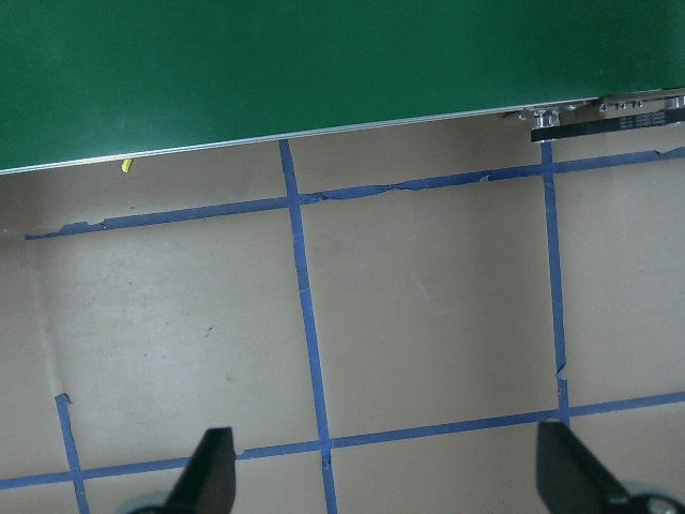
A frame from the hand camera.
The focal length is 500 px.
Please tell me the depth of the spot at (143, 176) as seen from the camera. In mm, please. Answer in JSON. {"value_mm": 453}
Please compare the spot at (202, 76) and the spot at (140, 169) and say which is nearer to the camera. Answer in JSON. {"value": "spot at (202, 76)"}
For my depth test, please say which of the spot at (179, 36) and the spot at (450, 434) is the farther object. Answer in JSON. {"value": "spot at (450, 434)"}
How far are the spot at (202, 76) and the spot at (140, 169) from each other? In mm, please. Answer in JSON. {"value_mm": 127}
